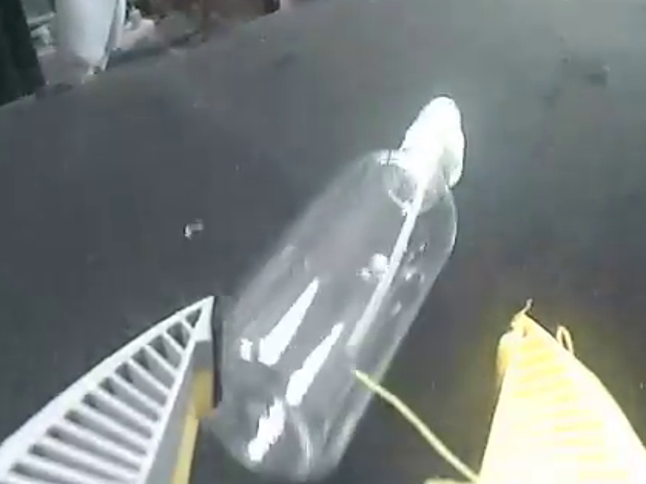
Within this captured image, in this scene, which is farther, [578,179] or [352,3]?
[352,3]

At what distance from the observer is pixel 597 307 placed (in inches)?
9.06

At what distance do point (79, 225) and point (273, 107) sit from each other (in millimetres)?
114

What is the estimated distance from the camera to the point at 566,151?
29.7 centimetres

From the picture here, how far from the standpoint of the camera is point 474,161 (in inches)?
11.59

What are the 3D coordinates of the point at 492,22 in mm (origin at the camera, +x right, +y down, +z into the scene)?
(97, -125, 398)

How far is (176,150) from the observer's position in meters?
0.311

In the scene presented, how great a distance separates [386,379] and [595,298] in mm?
76

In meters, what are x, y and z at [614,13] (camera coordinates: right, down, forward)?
(0.166, -0.130, 0.400)

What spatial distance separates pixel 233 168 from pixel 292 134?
35 mm

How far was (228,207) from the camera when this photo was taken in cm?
27.7

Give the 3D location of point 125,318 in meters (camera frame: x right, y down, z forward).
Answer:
(-0.066, 0.025, 0.233)

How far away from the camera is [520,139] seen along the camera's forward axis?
1.002 feet

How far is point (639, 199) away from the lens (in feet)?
0.890

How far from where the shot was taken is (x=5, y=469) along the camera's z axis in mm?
83

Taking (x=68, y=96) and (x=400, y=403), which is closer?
(x=400, y=403)

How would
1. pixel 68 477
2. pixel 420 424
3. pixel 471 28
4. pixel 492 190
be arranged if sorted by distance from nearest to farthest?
pixel 68 477 → pixel 420 424 → pixel 492 190 → pixel 471 28

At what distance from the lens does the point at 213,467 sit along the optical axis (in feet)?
0.625

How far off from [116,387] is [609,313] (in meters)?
0.175

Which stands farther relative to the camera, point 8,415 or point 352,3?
point 352,3

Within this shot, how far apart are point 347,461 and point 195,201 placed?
0.131 metres

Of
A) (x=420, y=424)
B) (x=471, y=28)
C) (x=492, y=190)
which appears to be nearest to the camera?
(x=420, y=424)

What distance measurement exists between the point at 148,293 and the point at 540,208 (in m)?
0.148
